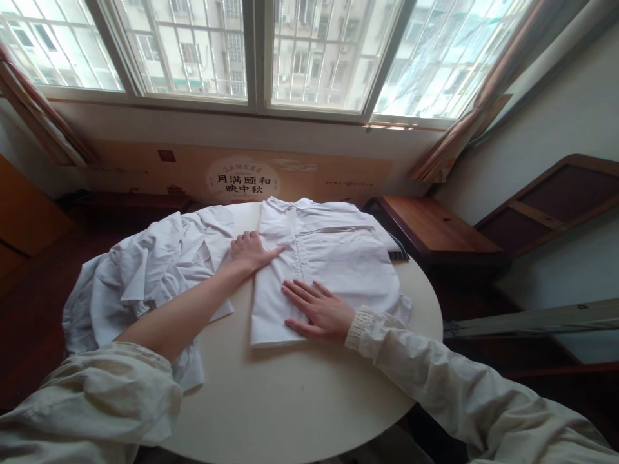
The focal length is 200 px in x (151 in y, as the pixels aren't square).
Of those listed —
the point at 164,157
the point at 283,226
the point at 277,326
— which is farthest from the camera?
the point at 164,157

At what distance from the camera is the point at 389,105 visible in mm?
1378

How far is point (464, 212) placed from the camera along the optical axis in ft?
4.59

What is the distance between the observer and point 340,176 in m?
1.58

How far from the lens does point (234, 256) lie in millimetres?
499

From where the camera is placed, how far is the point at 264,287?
459mm

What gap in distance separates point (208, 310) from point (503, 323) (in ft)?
3.75

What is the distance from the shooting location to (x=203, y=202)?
1601 millimetres

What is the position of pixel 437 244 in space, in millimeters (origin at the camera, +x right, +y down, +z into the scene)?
(652, 87, 1129)

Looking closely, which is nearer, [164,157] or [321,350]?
[321,350]

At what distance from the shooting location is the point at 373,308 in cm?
42.7

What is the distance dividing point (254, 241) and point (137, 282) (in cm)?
27.1

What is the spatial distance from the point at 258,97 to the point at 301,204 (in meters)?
0.97

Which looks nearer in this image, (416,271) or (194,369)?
(194,369)

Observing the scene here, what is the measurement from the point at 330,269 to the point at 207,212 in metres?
0.48

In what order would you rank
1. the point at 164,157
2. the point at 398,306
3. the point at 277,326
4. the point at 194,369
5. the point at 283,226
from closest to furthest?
1. the point at 194,369
2. the point at 277,326
3. the point at 398,306
4. the point at 283,226
5. the point at 164,157

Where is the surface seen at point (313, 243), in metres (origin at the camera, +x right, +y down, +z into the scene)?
(0.009, 0.042, 0.597)

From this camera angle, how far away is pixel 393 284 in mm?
500

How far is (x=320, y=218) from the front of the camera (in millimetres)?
688

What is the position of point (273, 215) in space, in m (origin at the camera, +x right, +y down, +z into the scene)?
(-0.123, -0.074, 0.682)

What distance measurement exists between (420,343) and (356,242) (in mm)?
325

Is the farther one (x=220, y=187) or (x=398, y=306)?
(x=220, y=187)

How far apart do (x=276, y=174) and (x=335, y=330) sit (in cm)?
139.3
